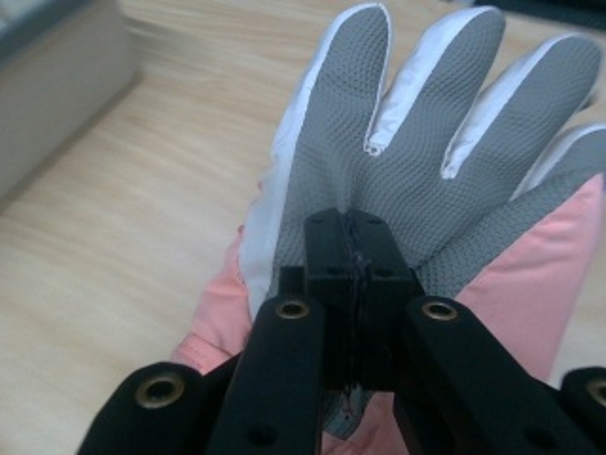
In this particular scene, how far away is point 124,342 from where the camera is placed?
214mm

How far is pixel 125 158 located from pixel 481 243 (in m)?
0.246

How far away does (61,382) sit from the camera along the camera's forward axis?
0.670 feet

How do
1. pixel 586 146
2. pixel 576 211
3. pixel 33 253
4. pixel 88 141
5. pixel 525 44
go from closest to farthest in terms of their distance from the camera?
pixel 576 211
pixel 586 146
pixel 33 253
pixel 88 141
pixel 525 44

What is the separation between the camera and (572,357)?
0.672 ft

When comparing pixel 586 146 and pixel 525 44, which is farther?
pixel 525 44

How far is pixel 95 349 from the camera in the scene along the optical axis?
8.37 inches

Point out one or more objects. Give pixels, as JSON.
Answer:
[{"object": "grey mesh palm", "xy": [430, 143]}]

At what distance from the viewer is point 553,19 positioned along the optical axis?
36.5 cm

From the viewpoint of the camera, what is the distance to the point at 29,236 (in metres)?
0.251

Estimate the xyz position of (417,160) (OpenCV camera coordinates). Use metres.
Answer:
(0.038, -0.022, 0.135)

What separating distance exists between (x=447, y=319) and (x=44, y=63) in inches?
10.84

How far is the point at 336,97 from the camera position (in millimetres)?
131

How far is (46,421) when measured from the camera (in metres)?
0.194

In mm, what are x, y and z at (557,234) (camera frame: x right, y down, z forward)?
(70, 2, 112)

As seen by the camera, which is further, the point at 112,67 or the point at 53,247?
the point at 112,67

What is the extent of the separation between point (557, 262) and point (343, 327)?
69 mm

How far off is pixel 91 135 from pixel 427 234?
0.856 ft
